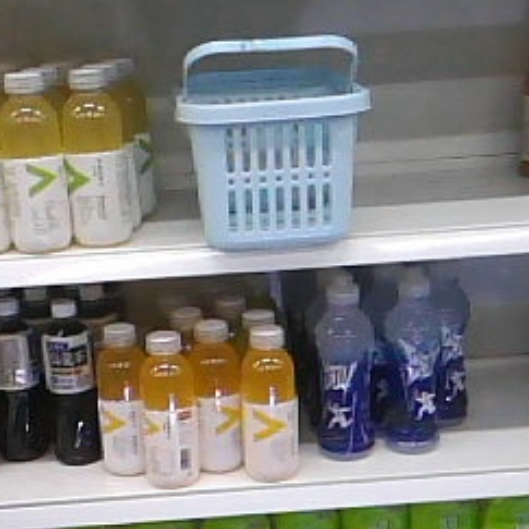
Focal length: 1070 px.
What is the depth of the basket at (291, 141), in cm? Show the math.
True size ≈ 16.4 cm
Endpoints: (192, 147), (353, 138)
Size in pixels = √((353 − 192)² + (147 − 138)²) = 161 px
Distance = focal length × true size ÷ size in pixels = 1070 × 16.4 ÷ 161 = 109.0 cm
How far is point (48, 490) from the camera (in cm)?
130.0
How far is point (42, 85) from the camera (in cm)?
114.2
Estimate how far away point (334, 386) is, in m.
1.312
